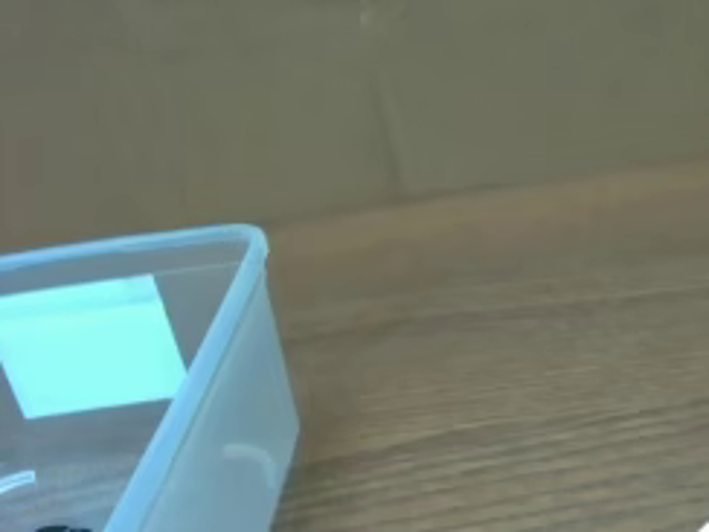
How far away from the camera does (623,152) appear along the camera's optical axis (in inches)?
23.62

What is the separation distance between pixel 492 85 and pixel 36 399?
31.7 cm

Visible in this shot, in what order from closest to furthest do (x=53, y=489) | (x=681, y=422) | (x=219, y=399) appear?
(x=219, y=399)
(x=681, y=422)
(x=53, y=489)

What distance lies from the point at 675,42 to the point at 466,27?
0.430ft

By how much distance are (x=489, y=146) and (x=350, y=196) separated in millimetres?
102

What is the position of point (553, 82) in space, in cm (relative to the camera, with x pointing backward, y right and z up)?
(-58.7, 12.7, 11.7)

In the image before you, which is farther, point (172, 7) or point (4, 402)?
point (172, 7)

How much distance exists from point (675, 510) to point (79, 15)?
476 mm

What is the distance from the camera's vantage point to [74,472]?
463 mm

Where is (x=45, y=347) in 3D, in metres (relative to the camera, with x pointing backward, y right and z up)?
(-0.451, -0.133, -0.036)

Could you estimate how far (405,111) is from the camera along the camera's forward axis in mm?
615

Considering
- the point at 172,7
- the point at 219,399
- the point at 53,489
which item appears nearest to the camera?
the point at 219,399

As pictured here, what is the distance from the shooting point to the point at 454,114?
2.001ft

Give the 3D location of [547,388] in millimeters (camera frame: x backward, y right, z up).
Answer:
(-423, 88, -56)

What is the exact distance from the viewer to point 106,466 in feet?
1.504

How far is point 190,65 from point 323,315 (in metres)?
0.201

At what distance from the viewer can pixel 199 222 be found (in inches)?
26.91

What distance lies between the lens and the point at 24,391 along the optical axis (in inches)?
18.26

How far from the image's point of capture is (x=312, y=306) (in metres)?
0.548

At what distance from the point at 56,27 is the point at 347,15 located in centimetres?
18.4

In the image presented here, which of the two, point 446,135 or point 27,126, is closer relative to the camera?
point 446,135

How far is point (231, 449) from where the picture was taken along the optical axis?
1.144 ft
